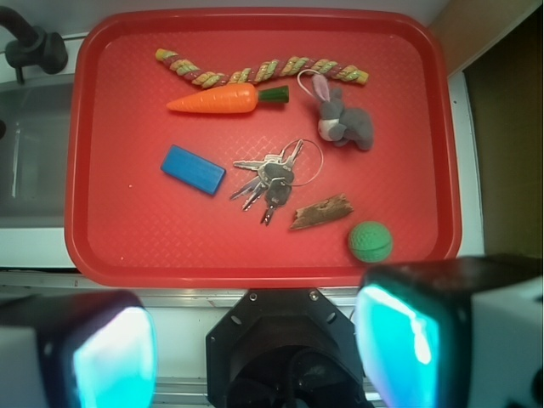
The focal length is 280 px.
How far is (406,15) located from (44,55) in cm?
41.3

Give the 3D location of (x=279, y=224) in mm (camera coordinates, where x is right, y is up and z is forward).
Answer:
(22, -17, 293)

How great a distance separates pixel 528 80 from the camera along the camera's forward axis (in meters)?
0.234

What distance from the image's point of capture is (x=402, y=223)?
29.5 cm

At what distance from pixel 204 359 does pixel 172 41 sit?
0.350 metres

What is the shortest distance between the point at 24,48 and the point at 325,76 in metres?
0.334

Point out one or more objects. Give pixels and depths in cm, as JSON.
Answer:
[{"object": "keys", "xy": [268, 178], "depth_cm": 29.1}]

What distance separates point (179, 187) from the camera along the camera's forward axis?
29.6 centimetres

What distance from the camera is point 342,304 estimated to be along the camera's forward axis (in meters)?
0.284

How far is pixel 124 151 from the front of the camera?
29.9 centimetres

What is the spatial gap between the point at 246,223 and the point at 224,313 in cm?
9.6

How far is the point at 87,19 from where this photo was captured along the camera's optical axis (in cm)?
30.1

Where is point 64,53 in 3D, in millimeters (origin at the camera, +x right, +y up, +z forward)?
(-226, 180, 302)

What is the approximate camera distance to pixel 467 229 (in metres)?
0.297

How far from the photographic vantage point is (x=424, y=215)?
0.970 ft
